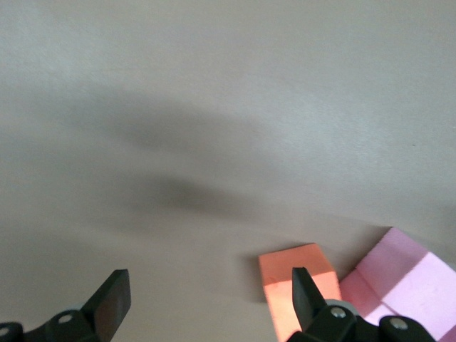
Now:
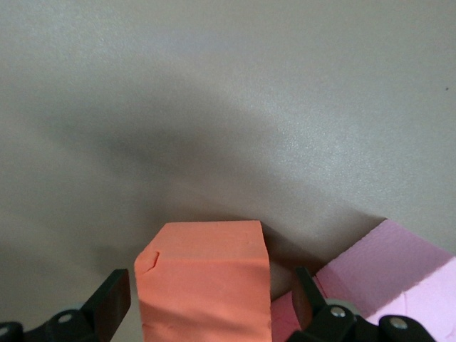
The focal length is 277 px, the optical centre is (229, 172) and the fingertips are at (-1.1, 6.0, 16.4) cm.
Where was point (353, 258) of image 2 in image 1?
[370, 262]
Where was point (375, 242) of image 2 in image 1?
[385, 247]
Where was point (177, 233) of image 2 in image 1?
[270, 262]
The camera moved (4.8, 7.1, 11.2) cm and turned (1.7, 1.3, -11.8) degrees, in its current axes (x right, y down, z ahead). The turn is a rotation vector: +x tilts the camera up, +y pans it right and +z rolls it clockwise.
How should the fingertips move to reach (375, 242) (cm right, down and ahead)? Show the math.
In image 1: (385, 247)
Lens distortion: small
With the camera's turn undone = (385, 247) rotated by (-1.7, -1.3, 11.8) degrees = (359, 285)
Disparity in y = 285 - 242 = 43 px
Pixels from centre = 285 - 172 = 113 px
Depth = (focal length * move down - pixels from centre * move ahead) / disparity = (277 * 7.1 - 113 * 11.2) / 43 = (1966.7 - 1265.6) / 43 = 701.1 / 43 = 16.3 cm
Right of the camera = (x - centre x) * depth / focal length = (375 - 229) * 16.3 / 277 = 8.6 cm
Down from the camera = (y - centre y) * depth / focal length = (242 - 172) * 16.3 / 277 = 4.1 cm
Offset = (right, down, depth) - fingertips = (8.6, 4.1, 16.3) - (-1.1, 6.0, 16.4) = (9.7, -1.9, -0.1) cm
Between the fingers? no
